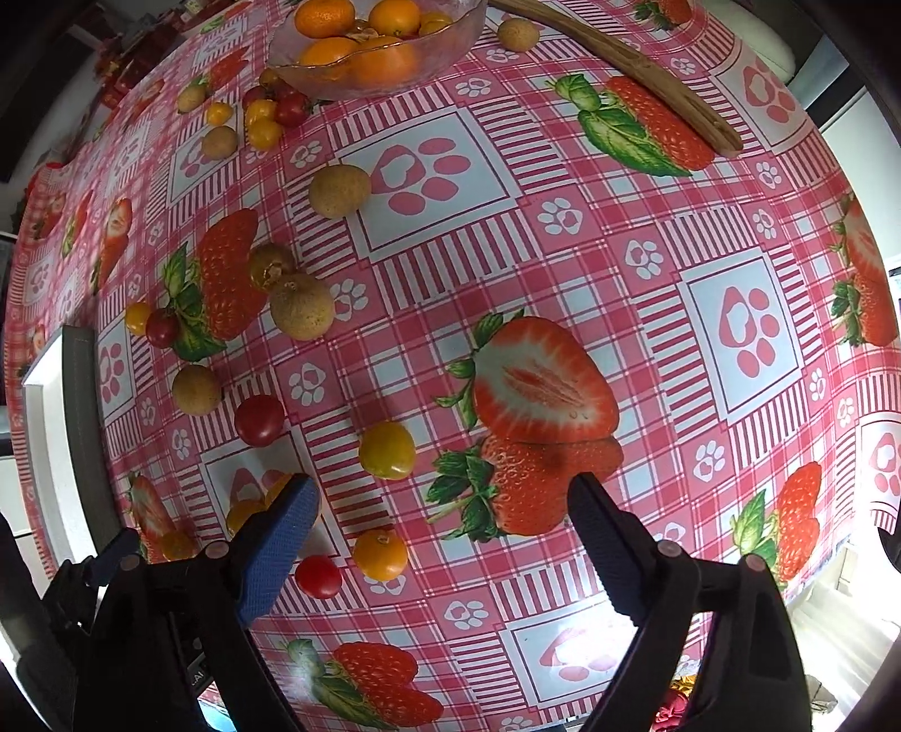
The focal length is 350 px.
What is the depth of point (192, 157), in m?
0.19
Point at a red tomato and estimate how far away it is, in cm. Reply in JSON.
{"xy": [317, 575], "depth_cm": 16.3}
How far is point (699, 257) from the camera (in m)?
0.14
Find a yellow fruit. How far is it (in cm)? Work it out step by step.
Location: (386, 446)
Edge pixels: (359, 445), (416, 455)
Span in the image = sqrt((416 - 359)^2 + (455 - 445)^2) = 58 px
Real span ≈ 2.7 cm
Depth = focal length * real span / span in the image = 350 * 2.7 / 58 = 16.3 cm
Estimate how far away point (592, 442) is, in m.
0.15
